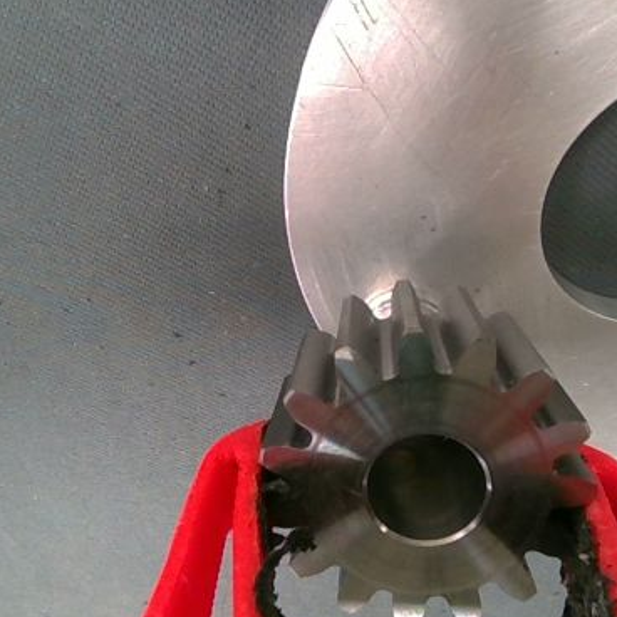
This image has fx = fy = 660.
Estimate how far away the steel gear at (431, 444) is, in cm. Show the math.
Real span ≈ 4.2 cm
Edges: (339, 595), (509, 319)
Span in pixels = √((509 - 339)² + (595 - 319)²) = 324 px
Depth = focal length · real span / span in pixels = 660 · 4.2 / 324 = 8.6 cm
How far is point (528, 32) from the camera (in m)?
0.097
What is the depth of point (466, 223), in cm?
11.4
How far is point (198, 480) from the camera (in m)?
0.082
